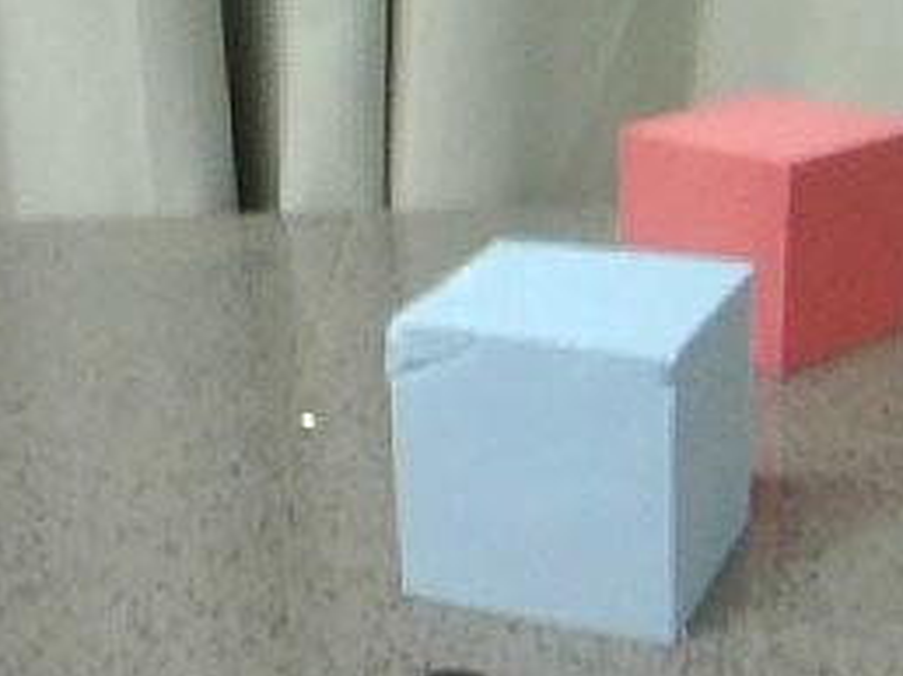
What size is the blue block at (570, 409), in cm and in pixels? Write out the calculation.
Real size ≈ 8.4 cm
Endpoints: (570, 246), (570, 625)
Size in pixels = 625 − 246 = 379 px
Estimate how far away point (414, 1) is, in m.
0.623
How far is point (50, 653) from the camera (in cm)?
34.7
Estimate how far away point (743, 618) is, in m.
0.348
